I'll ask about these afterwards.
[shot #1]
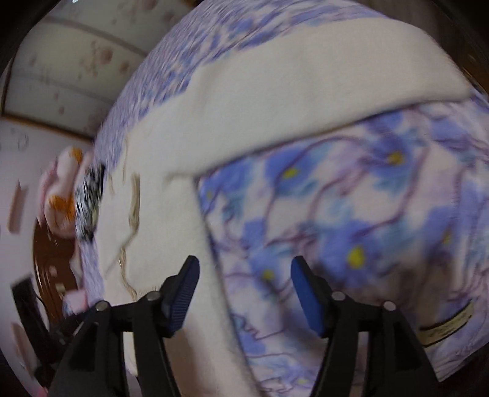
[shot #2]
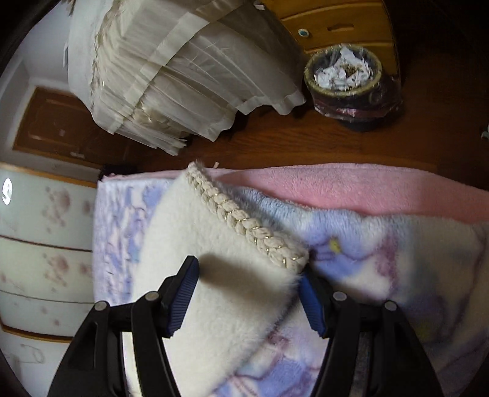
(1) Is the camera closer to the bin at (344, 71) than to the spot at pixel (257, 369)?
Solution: No
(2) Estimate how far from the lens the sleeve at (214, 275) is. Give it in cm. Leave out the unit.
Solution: 12.1
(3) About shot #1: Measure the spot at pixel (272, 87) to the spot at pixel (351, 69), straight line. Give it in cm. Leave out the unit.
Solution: 10.5
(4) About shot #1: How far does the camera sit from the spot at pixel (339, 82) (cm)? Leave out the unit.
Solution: 15.3
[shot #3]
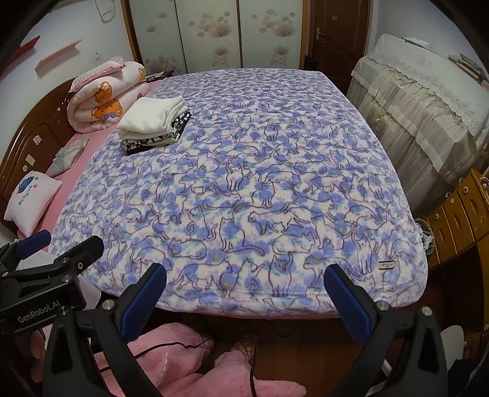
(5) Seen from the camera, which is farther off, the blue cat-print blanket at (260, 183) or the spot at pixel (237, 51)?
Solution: spot at pixel (237, 51)
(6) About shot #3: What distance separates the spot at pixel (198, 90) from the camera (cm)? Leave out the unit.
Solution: 110.3
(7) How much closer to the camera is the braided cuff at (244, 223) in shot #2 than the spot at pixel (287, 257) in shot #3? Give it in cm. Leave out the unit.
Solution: 34.0
